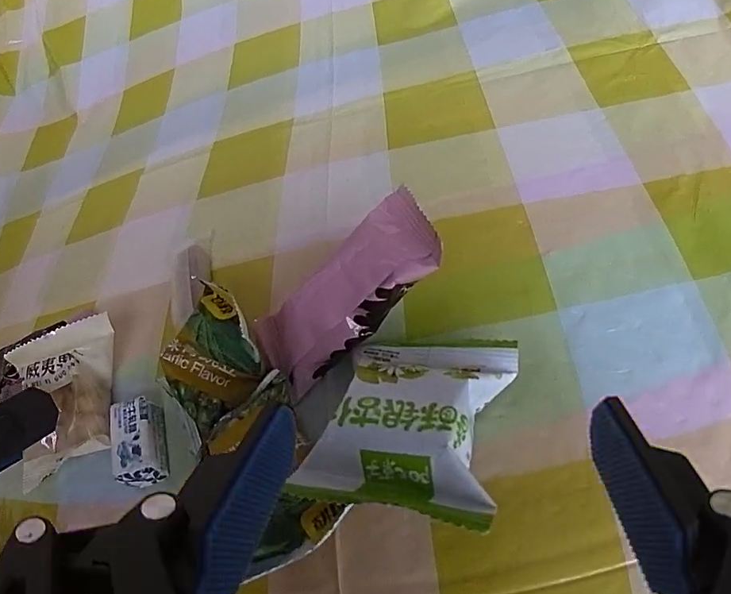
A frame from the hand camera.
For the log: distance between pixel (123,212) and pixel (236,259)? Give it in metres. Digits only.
0.117
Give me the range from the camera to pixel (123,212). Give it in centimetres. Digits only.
28.6
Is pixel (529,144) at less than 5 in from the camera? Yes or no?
No
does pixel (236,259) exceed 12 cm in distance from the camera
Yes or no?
Yes
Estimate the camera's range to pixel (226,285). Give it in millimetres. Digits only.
220
